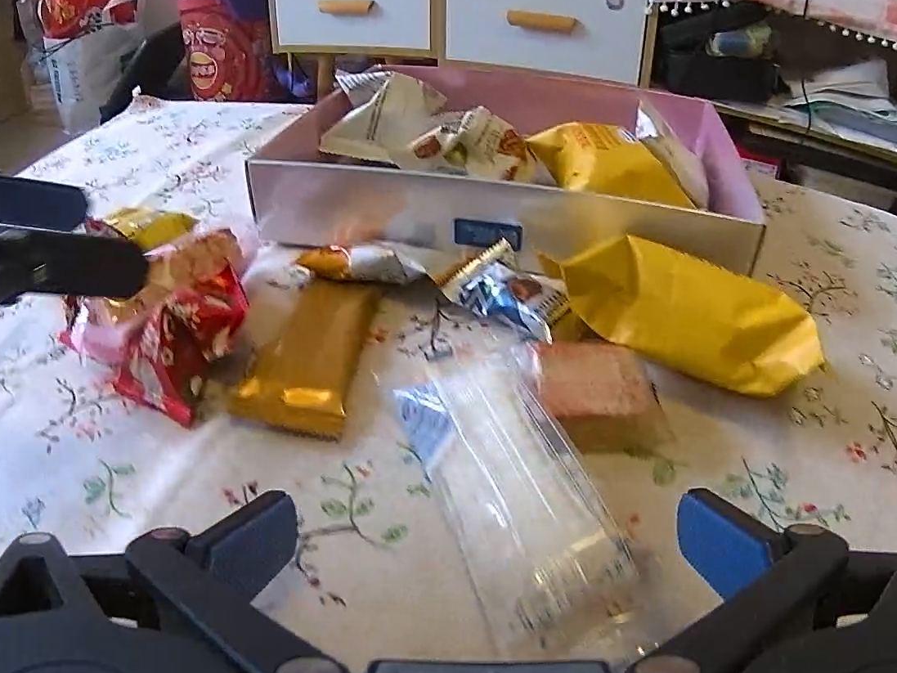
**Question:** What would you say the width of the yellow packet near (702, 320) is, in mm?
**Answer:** 40 mm

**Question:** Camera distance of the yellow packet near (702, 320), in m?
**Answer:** 0.204 m

